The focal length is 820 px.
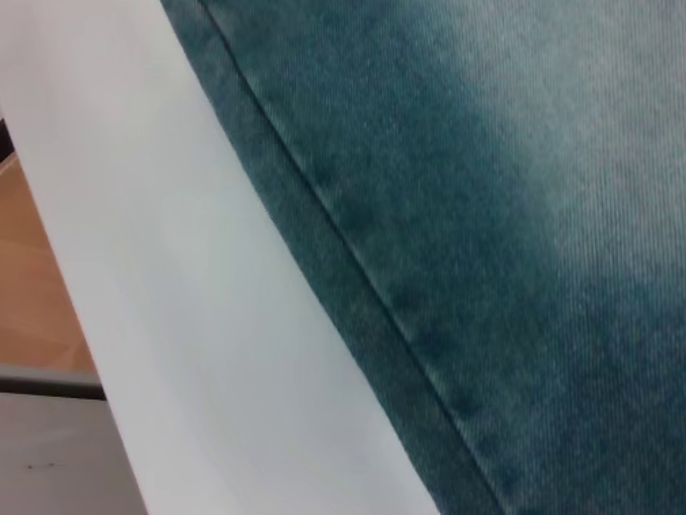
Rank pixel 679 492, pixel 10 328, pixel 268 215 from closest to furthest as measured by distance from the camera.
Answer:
pixel 679 492 < pixel 268 215 < pixel 10 328

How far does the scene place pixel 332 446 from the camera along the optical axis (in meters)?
0.240

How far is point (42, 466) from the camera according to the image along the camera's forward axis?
0.545 meters

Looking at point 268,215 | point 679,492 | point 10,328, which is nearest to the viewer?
point 679,492

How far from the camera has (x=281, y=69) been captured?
0.272m

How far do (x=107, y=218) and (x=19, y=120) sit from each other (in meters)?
0.069

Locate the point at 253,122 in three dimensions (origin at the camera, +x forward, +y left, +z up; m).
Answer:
(0.274, 0.030, 0.045)

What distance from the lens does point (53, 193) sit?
1.041ft

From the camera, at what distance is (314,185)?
258 millimetres

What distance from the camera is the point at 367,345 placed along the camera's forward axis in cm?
23.9

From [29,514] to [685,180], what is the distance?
0.441 m

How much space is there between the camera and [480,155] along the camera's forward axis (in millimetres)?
233

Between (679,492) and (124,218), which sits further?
(124,218)

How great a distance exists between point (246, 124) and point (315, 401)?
0.095m

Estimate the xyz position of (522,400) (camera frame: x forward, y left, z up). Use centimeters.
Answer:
(21.4, -4.7, -3.7)

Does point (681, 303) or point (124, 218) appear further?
point (124, 218)

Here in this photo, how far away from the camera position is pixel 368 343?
23.9 centimetres

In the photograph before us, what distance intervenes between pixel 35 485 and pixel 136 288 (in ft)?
0.980

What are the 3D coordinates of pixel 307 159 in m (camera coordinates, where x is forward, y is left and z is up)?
(0.260, 0.011, 0.031)

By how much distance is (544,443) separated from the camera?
210 millimetres

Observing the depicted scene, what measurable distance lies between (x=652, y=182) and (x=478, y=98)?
0.055 metres

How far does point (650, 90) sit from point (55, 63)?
22.8 centimetres
